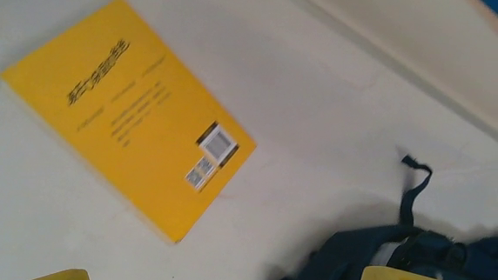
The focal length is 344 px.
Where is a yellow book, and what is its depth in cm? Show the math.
Location: (128, 115)
Opposite edges: (58, 35), (220, 191)
Size in pixels = √((220 − 58)² + (191 − 35)²) = 225 px
Physical size ≈ 20.8 cm
Distance = focal length × physical size ÷ size in pixels = 344 × 20.8 ÷ 225 = 31.8 cm
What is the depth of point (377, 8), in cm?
47.2
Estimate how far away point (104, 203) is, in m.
0.310
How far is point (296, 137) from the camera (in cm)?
42.2
